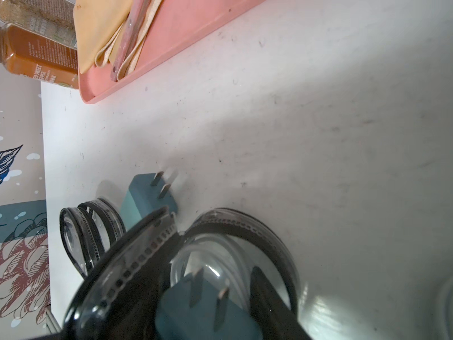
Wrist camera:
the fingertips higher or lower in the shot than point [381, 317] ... higher
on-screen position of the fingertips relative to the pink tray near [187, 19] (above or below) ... below
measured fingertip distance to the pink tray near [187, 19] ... 0.164 meters
